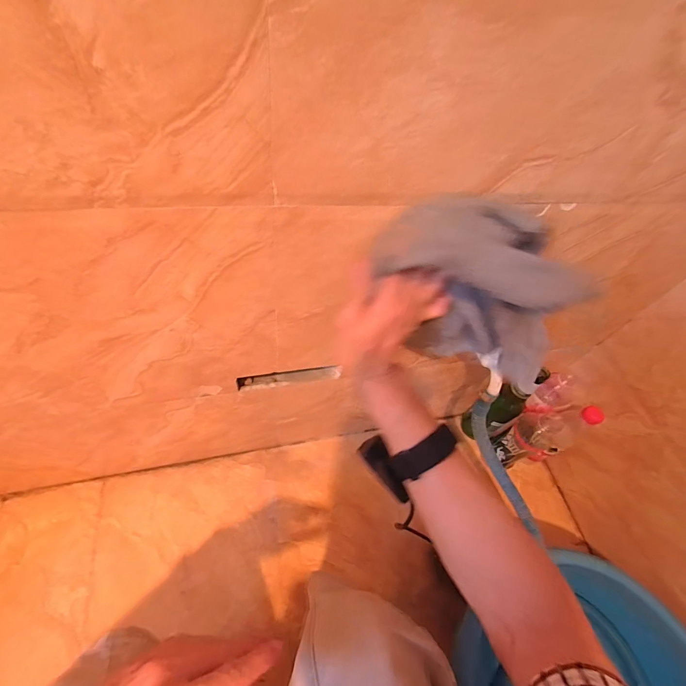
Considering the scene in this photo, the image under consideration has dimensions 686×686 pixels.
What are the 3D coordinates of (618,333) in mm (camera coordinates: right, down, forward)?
(497, -17, 630)

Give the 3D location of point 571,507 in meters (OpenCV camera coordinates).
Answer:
(0.509, 0.367, 0.778)

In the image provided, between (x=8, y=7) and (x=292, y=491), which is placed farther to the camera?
(x=292, y=491)

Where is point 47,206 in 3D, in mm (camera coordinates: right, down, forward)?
(-185, -86, 219)

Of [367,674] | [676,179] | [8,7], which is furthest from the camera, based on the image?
[676,179]

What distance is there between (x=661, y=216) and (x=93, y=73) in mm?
508

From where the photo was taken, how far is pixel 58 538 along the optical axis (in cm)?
60.6

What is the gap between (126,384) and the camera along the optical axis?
41.0cm

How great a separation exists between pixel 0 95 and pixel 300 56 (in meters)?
0.15

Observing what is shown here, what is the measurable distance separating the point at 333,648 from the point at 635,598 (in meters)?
0.57

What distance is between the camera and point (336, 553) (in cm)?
64.7

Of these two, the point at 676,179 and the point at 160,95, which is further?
the point at 676,179

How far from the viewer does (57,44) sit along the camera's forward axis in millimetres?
159

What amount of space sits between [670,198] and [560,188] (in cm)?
14.7

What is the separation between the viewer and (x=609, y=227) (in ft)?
1.20

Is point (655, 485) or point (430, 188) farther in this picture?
point (655, 485)

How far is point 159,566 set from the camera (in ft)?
1.97

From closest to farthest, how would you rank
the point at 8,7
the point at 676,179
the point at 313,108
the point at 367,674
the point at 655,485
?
1. the point at 8,7
2. the point at 313,108
3. the point at 367,674
4. the point at 676,179
5. the point at 655,485

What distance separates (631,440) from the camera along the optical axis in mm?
647

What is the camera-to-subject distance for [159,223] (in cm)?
24.6

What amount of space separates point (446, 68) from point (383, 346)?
205 millimetres

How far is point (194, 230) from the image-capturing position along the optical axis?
0.841 feet

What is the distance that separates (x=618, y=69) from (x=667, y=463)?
25.28 inches
